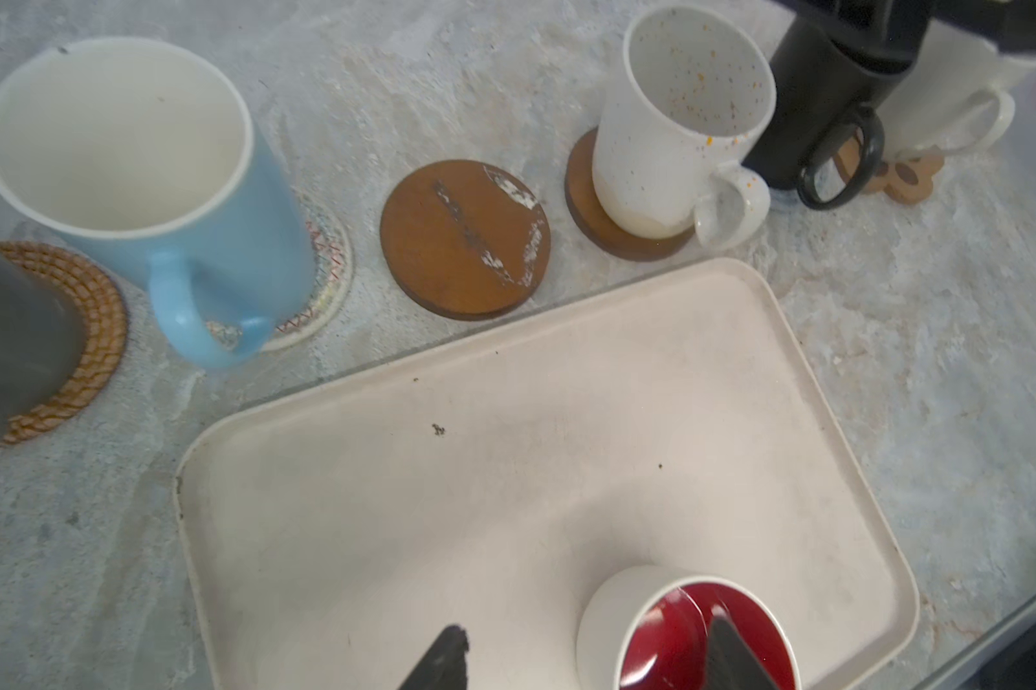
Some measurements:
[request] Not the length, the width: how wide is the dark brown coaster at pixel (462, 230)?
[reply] About 10.8 cm
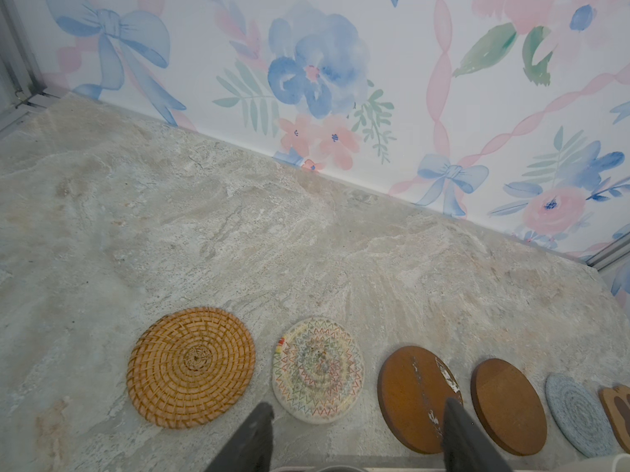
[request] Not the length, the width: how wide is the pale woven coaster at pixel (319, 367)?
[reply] About 10.3 cm
